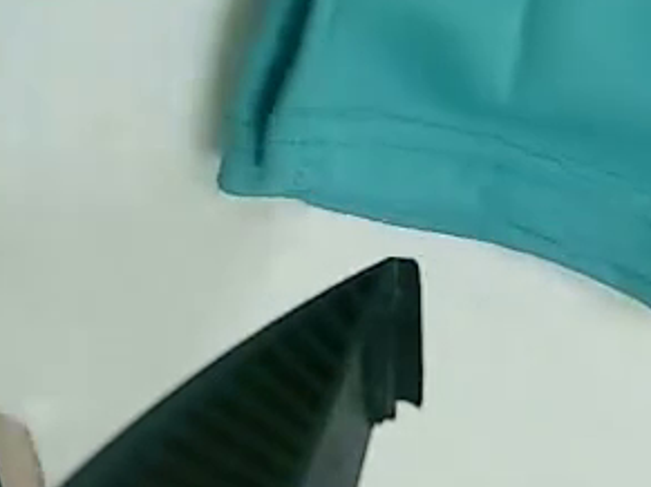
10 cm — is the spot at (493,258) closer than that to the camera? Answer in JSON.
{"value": false}
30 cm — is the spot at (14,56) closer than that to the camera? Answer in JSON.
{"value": true}
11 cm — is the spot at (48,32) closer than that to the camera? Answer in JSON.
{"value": false}
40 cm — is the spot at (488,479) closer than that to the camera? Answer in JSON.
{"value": true}
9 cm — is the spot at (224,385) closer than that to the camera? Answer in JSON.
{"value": false}
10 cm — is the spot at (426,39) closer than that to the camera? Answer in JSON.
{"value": false}
